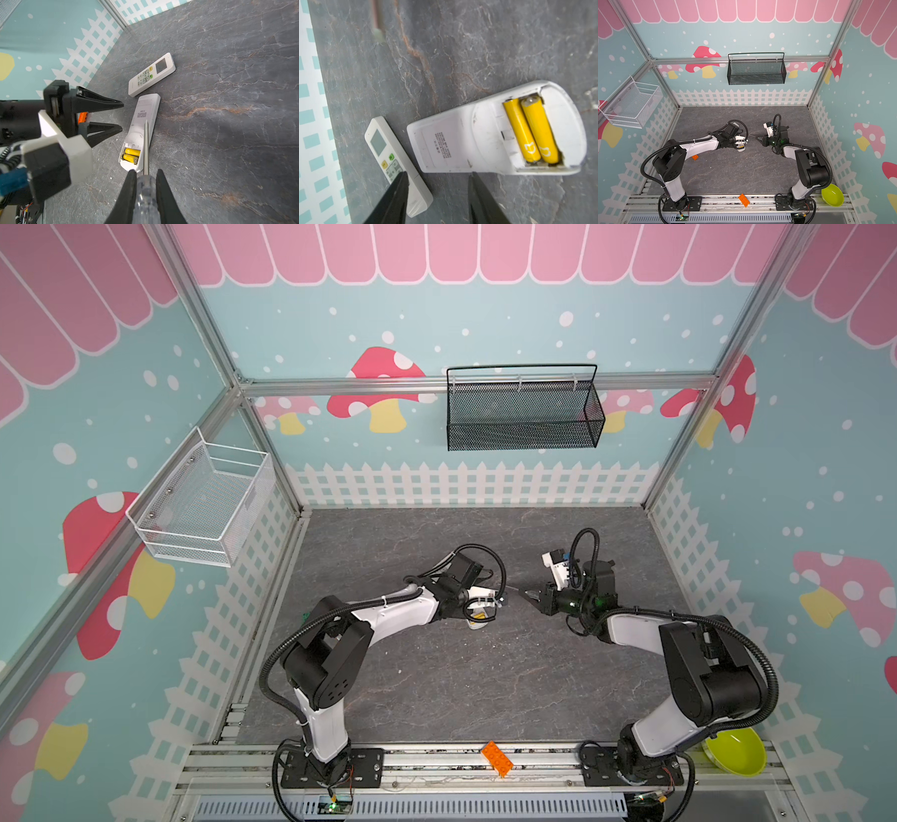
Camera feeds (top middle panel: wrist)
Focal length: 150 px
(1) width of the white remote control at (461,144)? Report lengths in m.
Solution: The breadth of the white remote control at (461,144) is about 0.059 metres.
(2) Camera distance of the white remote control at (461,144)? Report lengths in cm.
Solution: The distance from the camera to the white remote control at (461,144) is 13.0 centimetres.
